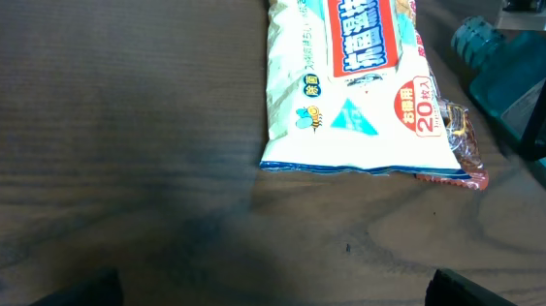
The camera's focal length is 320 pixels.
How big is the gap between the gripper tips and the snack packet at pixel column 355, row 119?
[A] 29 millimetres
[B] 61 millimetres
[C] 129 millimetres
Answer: C
